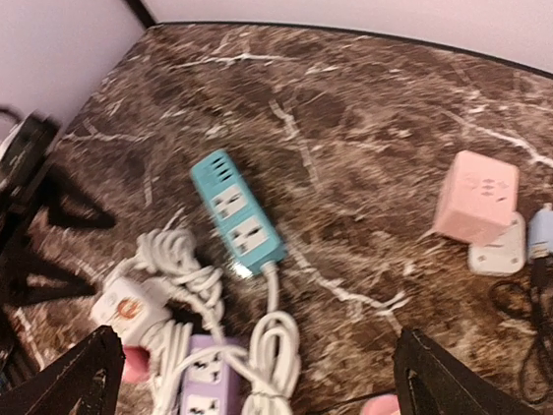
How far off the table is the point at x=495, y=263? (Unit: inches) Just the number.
0.7

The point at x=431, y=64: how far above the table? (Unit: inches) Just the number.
0.0

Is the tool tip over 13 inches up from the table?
No

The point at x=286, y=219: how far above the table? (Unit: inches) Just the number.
0.0

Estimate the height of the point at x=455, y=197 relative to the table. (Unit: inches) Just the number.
3.2

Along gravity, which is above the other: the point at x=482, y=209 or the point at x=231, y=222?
point at x=482, y=209

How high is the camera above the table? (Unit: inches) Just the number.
13.3

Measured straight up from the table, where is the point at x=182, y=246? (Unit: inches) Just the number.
1.6

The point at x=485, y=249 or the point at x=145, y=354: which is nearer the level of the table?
point at x=485, y=249

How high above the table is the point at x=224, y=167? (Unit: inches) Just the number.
1.2

